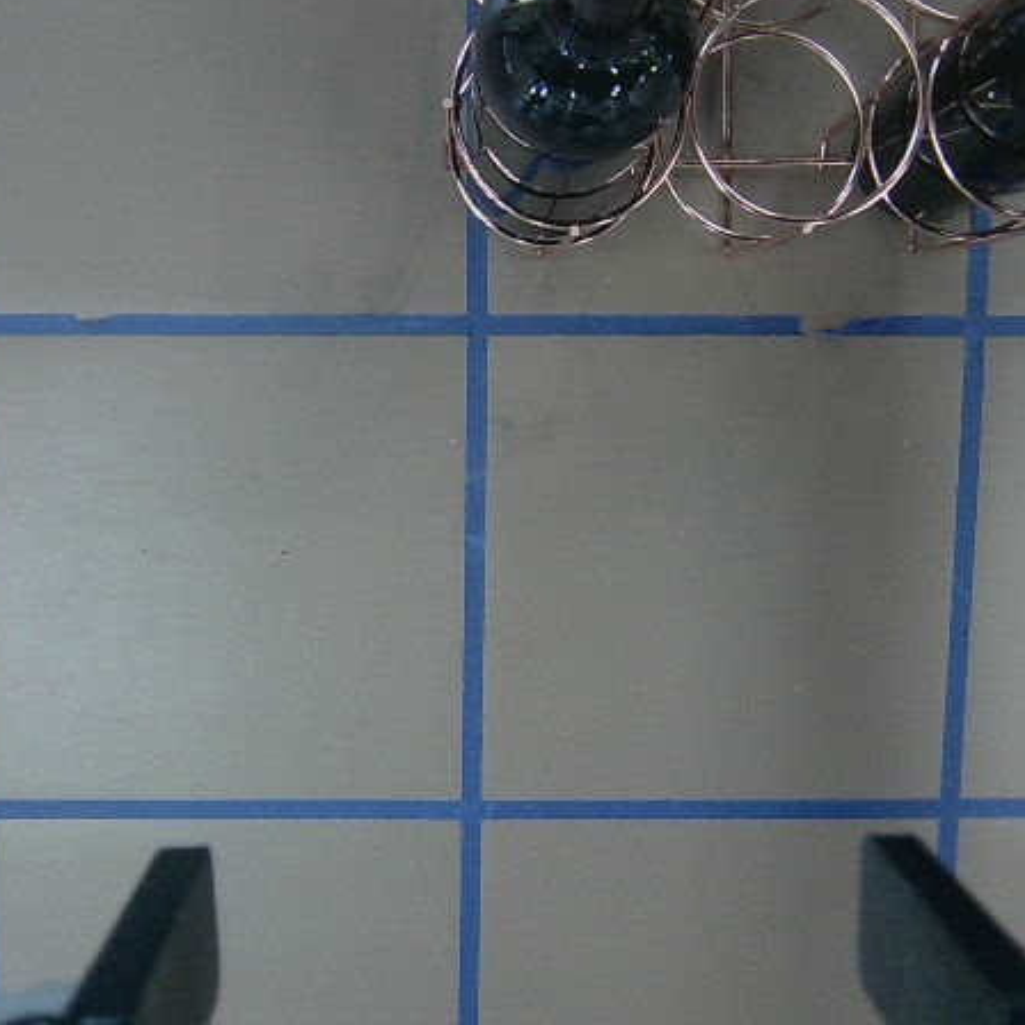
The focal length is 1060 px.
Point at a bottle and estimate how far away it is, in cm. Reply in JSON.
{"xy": [586, 28], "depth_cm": 31.1}
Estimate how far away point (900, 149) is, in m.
0.431
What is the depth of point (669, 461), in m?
0.516
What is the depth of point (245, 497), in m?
0.517
